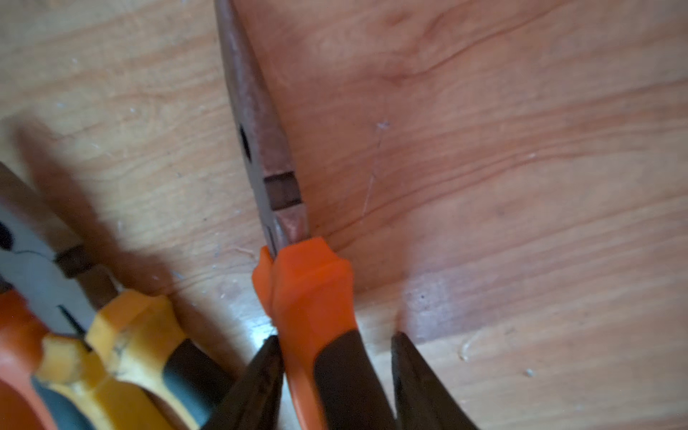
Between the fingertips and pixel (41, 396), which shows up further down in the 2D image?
Pixel (41, 396)
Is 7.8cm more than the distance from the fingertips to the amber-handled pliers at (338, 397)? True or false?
True
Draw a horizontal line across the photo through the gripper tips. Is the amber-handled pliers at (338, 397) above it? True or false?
False
